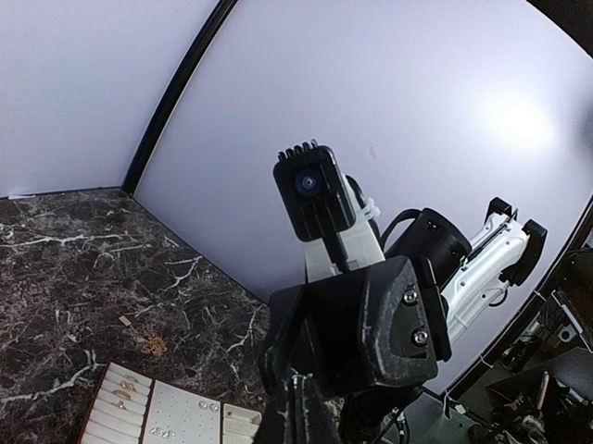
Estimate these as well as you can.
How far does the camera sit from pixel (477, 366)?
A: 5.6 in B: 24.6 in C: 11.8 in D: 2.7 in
B
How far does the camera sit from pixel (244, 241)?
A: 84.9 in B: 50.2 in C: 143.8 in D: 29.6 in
D
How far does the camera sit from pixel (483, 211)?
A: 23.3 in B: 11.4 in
A
